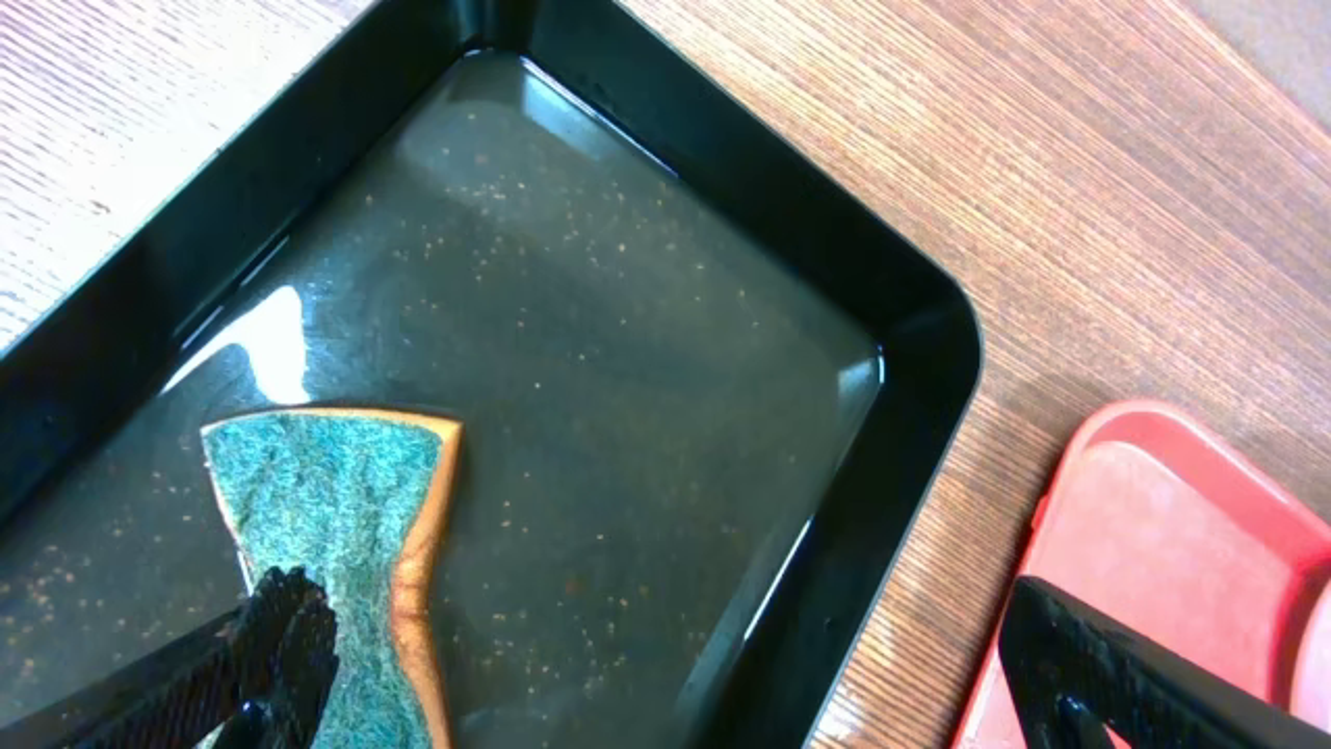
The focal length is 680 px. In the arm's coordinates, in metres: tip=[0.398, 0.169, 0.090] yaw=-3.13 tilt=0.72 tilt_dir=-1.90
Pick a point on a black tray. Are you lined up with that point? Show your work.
Black tray: pixel (695, 346)
Where the gripper would land, going straight down: (560, 568)
Offset right in the picture ~ 0.039 m
Offset up in the picture ~ 0.067 m
Picture right, in the arm's axes = (cos(yaw), sin(yaw)) = (cos(-3.13), sin(-3.13)) = (-1.000, -0.012)
Picture up, in the arm's axes = (-sin(yaw), cos(yaw)) = (0.012, -1.000)
Move = offset right * picture right + offset up * picture up = 0.039 * (-1.000, -0.012) + 0.067 * (0.012, -1.000) = (-0.038, -0.067) m
Target = tip + move = (0.398, 0.169) + (-0.038, -0.067) = (0.360, 0.102) m
Length of the move = sqrt((-0.038)**2 + (-0.067)**2) = 0.077 m
Lined up (within 0.02 m)? 0.077 >= 0.02, so no
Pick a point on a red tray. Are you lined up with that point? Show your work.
Red tray: pixel (1176, 539)
Where the gripper would land, going straight down: (560, 568)
Offset right in the picture ~ 0.236 m
Offset up in the picture ~ 0.007 m
Picture right, in the arm's axes = (cos(yaw), sin(yaw)) = (cos(-3.13), sin(-3.13)) = (-1.000, -0.012)
Picture up, in the arm's axes = (-sin(yaw), cos(yaw)) = (0.012, -1.000)
Move = offset right * picture right + offset up * picture up = 0.236 * (-1.000, -0.012) + 0.007 * (0.012, -1.000) = (-0.236, -0.010) m
Target = tip + move = (0.398, 0.169) + (-0.236, -0.010) = (0.162, 0.159) m
Length of the move = sqrt((-0.236)**2 + (-0.010)**2) = 0.236 m
Lined up (within 0.02 m)? 0.236 >= 0.02, so no
